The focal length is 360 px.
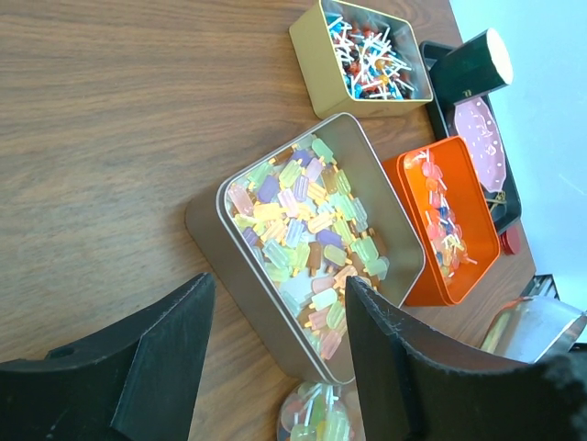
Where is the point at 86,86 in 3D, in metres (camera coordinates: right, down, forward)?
(-0.151, -0.097, 0.251)

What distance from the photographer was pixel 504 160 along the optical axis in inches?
27.38

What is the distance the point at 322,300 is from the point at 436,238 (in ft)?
0.778

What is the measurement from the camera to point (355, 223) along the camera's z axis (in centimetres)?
39.3

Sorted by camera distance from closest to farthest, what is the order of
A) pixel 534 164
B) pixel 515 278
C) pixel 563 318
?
pixel 563 318 → pixel 515 278 → pixel 534 164

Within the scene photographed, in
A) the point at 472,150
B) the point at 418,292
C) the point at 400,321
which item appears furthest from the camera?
the point at 472,150

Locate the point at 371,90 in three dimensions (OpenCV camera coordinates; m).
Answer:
(0.091, -0.169, 0.454)

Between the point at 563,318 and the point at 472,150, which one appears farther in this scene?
the point at 472,150

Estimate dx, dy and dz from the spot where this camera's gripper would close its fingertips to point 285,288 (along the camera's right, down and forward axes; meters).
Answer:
(-0.004, 0.034, 0.175)

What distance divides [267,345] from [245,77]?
0.820ft

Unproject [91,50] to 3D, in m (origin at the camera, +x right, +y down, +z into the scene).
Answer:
(-0.152, -0.126, 0.258)

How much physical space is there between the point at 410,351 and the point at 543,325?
188mm

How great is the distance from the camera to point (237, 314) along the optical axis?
0.960 ft

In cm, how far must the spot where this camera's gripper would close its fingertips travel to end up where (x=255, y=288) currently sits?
11.6

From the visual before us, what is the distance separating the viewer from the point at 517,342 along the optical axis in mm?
212

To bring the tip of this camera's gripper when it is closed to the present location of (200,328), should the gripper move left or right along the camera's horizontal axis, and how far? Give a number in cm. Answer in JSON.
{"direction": "left", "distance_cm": 2.7}

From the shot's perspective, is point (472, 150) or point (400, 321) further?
point (472, 150)

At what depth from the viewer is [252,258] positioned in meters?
0.246

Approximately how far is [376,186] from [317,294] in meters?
0.129

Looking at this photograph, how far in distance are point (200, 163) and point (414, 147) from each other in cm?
34.9

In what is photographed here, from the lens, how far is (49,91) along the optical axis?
23.5 centimetres

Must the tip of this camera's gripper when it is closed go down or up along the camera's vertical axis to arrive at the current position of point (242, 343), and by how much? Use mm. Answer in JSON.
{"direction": "down", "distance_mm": 73}

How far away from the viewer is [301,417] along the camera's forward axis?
10.95 inches

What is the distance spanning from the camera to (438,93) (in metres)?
0.558

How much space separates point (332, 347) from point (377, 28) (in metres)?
0.402

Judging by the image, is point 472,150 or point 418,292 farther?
point 472,150

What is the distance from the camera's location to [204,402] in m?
0.261
